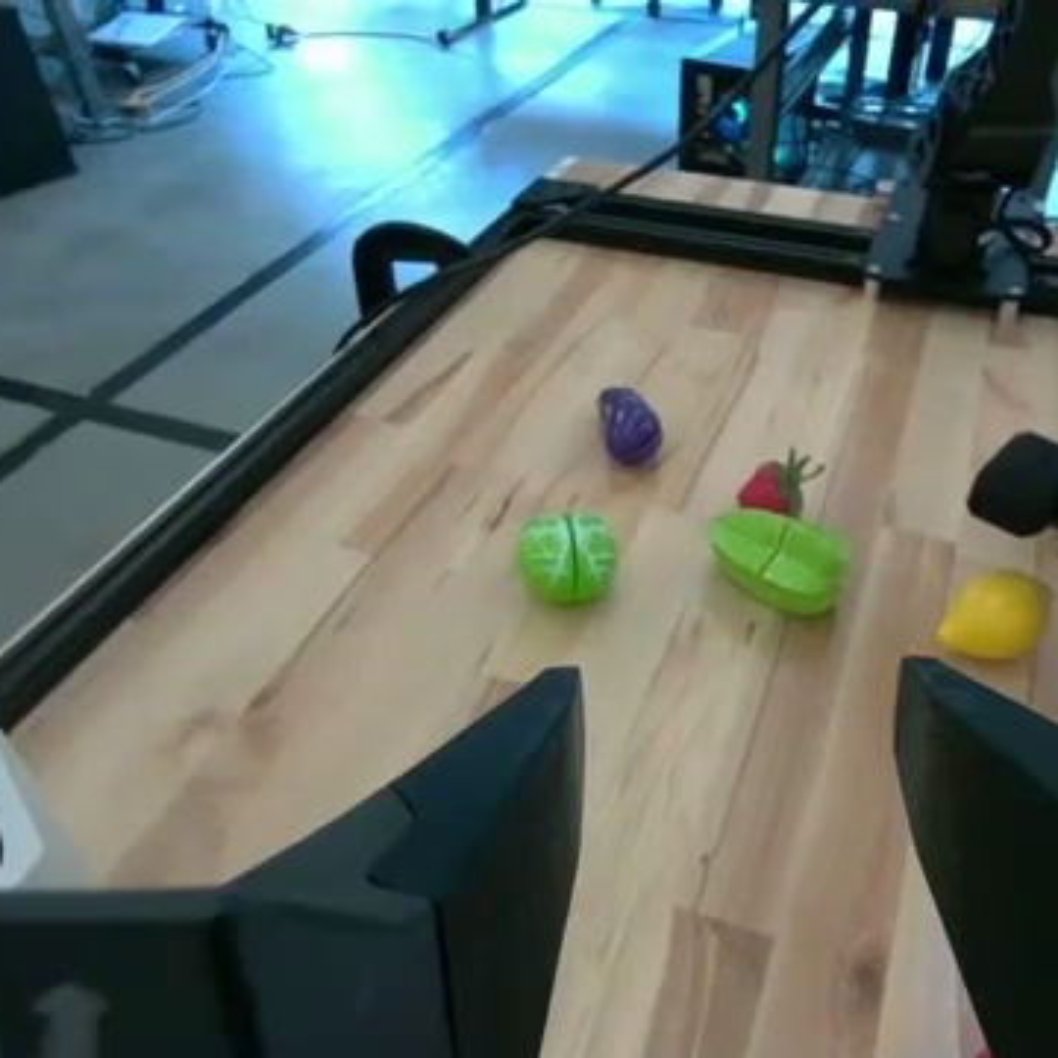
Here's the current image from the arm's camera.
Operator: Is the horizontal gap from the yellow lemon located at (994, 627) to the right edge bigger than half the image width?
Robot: no
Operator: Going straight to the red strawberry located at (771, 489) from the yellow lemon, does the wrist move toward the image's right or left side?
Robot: left
